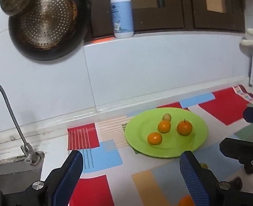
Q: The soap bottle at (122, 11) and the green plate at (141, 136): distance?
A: Around 34.8 cm.
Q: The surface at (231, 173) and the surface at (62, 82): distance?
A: Around 47.9 cm.
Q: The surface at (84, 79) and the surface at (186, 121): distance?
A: Around 30.3 cm.
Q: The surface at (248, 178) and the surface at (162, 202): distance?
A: Around 18.8 cm.
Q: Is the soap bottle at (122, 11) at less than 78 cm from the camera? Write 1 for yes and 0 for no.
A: 1
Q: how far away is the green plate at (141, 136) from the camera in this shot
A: Around 42.1 cm.
